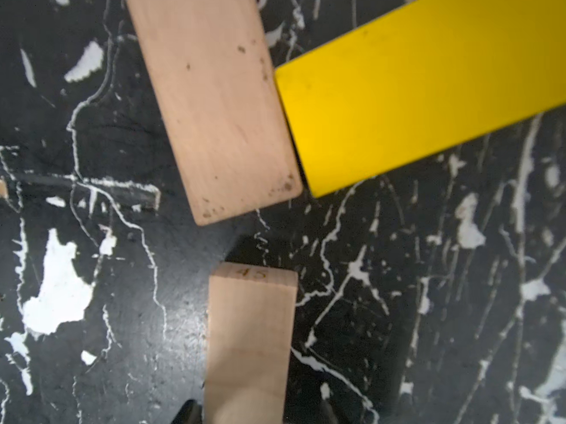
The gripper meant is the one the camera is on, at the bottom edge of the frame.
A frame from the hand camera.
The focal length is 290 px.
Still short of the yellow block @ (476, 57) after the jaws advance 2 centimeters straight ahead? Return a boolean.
false

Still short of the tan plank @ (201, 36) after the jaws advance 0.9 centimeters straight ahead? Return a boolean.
true

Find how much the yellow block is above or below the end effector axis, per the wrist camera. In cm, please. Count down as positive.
-9.4

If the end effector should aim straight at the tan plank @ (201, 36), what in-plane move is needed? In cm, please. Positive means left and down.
[1.5, -9.9]

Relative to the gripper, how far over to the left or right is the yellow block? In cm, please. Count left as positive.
-4.4

